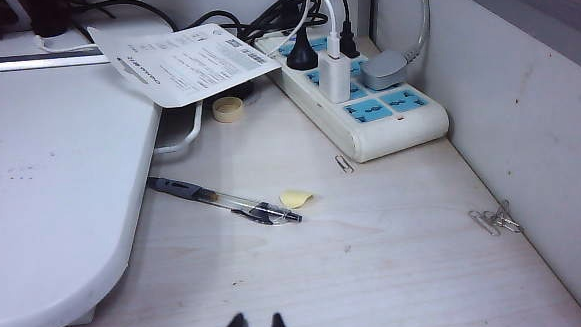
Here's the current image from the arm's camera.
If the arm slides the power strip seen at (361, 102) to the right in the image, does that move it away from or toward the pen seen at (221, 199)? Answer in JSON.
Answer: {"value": "away from"}
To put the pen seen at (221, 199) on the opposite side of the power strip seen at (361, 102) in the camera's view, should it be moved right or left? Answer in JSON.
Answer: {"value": "right"}
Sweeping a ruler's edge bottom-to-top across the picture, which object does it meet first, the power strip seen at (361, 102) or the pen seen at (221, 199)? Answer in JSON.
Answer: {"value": "the pen"}
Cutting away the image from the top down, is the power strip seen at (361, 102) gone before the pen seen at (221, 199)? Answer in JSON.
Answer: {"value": "yes"}
